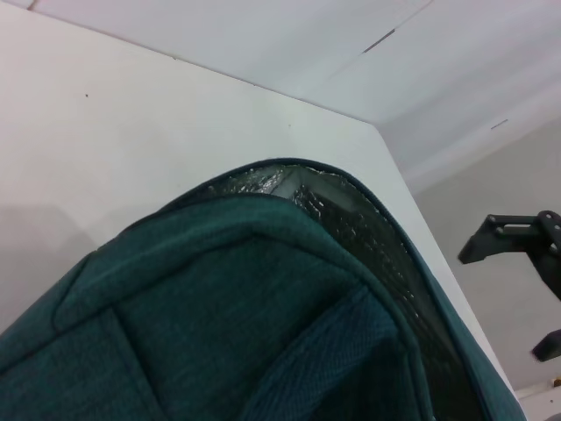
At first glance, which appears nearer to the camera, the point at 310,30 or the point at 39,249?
the point at 39,249

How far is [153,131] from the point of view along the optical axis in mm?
437

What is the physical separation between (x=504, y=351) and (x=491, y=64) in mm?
1088

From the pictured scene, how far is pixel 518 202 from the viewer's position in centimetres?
159.6

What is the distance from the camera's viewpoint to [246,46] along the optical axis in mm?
541

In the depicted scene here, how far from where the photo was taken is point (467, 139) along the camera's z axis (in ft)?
4.259

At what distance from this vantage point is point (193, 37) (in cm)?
49.2

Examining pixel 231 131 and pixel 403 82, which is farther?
pixel 403 82

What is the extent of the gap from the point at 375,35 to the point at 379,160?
0.257 m

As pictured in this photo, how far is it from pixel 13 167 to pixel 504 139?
141.9 centimetres

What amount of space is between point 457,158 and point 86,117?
4.056 feet

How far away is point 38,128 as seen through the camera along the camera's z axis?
1.130ft

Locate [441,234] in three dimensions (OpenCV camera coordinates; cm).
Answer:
(53.0, 6.9, 170.9)

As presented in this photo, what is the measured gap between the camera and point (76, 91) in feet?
1.275

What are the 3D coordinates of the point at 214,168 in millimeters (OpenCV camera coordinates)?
(-55, -40, 481)

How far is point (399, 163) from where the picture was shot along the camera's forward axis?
4.065 feet

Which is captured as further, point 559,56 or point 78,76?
point 559,56

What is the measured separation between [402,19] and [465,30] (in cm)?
14.0

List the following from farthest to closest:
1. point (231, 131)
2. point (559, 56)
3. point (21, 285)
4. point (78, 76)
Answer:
point (559, 56) > point (231, 131) > point (78, 76) > point (21, 285)

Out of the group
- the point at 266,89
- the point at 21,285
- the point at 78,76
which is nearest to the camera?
the point at 21,285

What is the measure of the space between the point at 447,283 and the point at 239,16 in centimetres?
50.7

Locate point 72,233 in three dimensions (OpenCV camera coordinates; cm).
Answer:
(-12.3, 1.3, 32.8)

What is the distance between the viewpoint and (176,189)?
42.6cm
